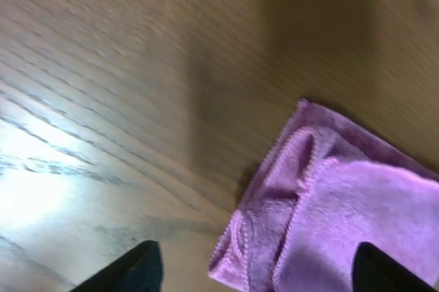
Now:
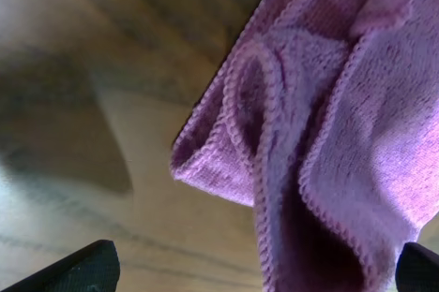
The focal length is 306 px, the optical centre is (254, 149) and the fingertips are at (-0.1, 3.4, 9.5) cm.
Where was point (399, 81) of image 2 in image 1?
[332, 215]
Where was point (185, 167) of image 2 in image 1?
[215, 271]
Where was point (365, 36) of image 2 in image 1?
[300, 197]
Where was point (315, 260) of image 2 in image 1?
out of view
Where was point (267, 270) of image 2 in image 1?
out of view
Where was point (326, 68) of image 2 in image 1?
[284, 215]
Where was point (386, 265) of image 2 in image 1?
out of view
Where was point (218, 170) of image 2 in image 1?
[233, 272]
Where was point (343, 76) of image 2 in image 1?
[293, 218]
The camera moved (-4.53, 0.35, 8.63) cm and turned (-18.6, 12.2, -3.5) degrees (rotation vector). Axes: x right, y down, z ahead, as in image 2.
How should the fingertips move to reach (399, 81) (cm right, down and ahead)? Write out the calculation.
Same point in image 1: (332, 215)
Lens distortion: small
With the camera's turn undone = (332, 215) rotated by (18.6, -12.2, 3.5) degrees = (263, 116)
Parallax in x = 263 - 399 = -136 px
Pixels from centre = 263 - 254 = 9 px
Depth = (focal length * move right - pixels from centre * move ahead) / parallax = (306 * (-4.53) - 9 * 8.63) / (-136) = (-1386.18 - 77.67) / (-136) = -1463.85 / (-136) = 10.8 cm
Right of the camera = (x - centre x) * depth / focal length = (399 - 254) * 10.8 / 306 = 5.1 cm
Down from the camera = (y - centre y) * depth / focal length = (81 - 149) * 10.8 / 306 = -2.4 cm
From the fingertips = (right, down, depth) - fingertips = (5.1, -2.4, 10.8) - (-0.1, 3.4, 9.5) = (5.2, -5.8, 1.3) cm
Between the fingers? no
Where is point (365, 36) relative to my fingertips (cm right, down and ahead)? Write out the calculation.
Same point in image 1: (300, 197)
Lens distortion: small
With the camera's turn undone = (300, 197) rotated by (18.6, -12.2, 3.5) degrees = (234, 97)
Parallax in x = 234 - 365 = -131 px
Pixels from centre = 234 - 254 = -20 px
Depth = (focal length * move right - pixels from centre * move ahead) / parallax = (306 * (-4.53) - (-20) * 8.63) / (-131) = (-1386.18 - (-172.6)) / (-131) = -1213.58 / (-131) = 9.3 cm
Right of the camera = (x - centre x) * depth / focal length = (365 - 254) * 9.3 / 306 = 3.4 cm
Down from the camera = (y - centre y) * depth / focal length = (36 - 149) * 9.3 / 306 = -3.4 cm
From the fingertips = (right, down, depth) - fingertips = (3.4, -3.4, 9.3) - (-0.1, 3.4, 9.5) = (3.5, -6.8, -0.2) cm
Between the fingers? no
